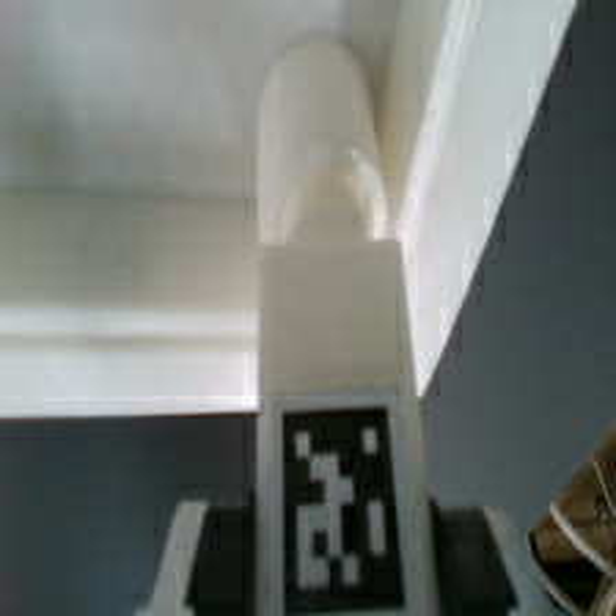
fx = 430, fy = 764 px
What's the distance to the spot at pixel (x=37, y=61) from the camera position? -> 11.1 centimetres
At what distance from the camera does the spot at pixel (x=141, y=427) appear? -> 19.5 centimetres
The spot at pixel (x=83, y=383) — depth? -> 12.8 centimetres
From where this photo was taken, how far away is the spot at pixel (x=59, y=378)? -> 12.6 centimetres
